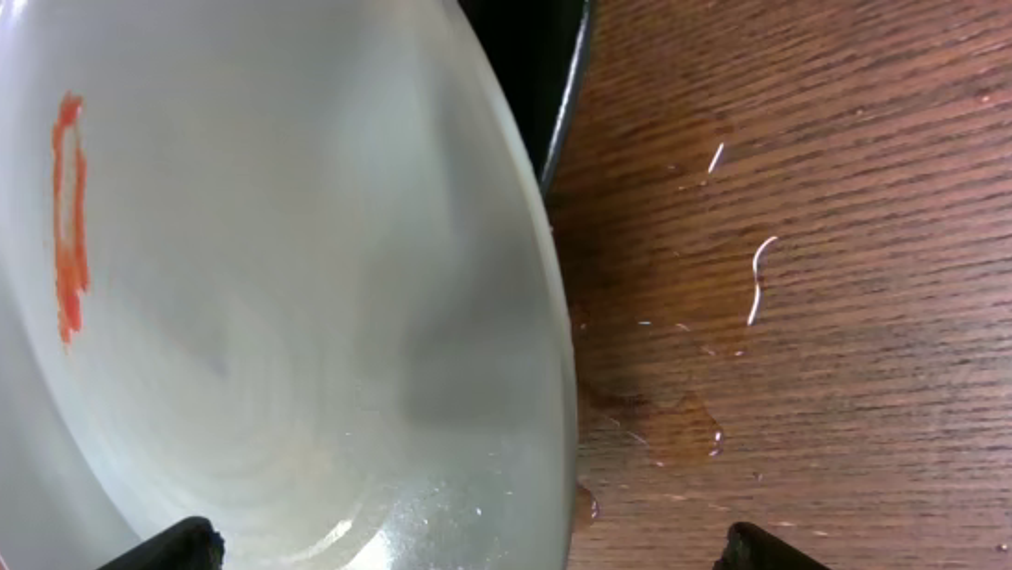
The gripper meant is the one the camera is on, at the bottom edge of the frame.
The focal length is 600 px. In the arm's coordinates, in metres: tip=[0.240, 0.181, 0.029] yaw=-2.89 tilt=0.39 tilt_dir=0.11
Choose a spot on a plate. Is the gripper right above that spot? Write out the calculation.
Plate: at (226, 267)
Where the gripper would land: (536, 432)
Offset right in the image ≈ -0.068 m
Offset up in the image ≈ 0.032 m
Image right, in the arm's axes = (cos(yaw), sin(yaw)) = (cos(-2.89), sin(-2.89)) = (-0.969, -0.249)
Image up, in the arm's axes = (-sin(yaw), cos(yaw)) = (0.249, -0.969)
Move = offset right · image right + offset up · image up = -0.068 · (-0.969, -0.249) + 0.032 · (0.249, -0.969) = (0.074, -0.014) m
Goal = tip + move = (0.240, 0.181) + (0.074, -0.014) = (0.314, 0.167) m
Distance to move = √(0.074² + (-0.014)²) = 0.075 m
Lined up (within 0.02 m)? 0.075 ≥ 0.02, so no
